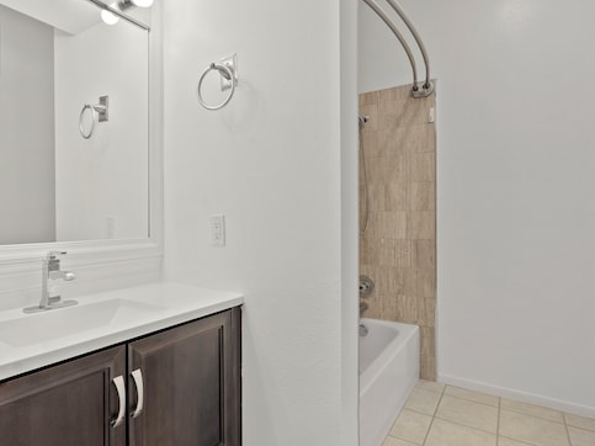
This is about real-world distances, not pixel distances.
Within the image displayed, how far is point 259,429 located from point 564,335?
1.82 meters

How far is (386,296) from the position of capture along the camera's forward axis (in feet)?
8.62

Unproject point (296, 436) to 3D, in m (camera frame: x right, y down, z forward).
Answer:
(-0.01, 0.74, 1.28)

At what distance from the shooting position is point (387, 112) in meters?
2.61

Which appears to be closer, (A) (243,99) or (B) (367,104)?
(A) (243,99)

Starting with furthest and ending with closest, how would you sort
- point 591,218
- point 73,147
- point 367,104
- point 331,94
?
point 367,104
point 591,218
point 73,147
point 331,94

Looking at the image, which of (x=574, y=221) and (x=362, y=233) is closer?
(x=574, y=221)

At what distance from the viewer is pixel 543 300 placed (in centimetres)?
220

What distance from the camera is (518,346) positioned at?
227 centimetres

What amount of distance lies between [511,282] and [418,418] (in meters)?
0.97

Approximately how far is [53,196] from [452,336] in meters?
2.37

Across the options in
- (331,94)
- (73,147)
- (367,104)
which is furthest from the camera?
(367,104)

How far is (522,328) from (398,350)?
779 millimetres

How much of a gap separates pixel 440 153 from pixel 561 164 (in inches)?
25.0

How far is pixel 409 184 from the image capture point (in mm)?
2542

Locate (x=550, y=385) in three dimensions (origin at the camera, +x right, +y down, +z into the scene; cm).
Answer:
(143, 92, 219)

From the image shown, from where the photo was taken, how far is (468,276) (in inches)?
94.3

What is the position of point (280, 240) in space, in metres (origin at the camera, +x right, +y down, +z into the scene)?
(-0.06, 0.06, 1.30)

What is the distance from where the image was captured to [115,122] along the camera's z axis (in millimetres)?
1551

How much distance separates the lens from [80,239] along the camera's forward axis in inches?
55.5

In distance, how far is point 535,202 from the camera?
2214 millimetres

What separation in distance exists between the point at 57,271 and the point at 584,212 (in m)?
2.53

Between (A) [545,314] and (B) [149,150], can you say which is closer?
(B) [149,150]
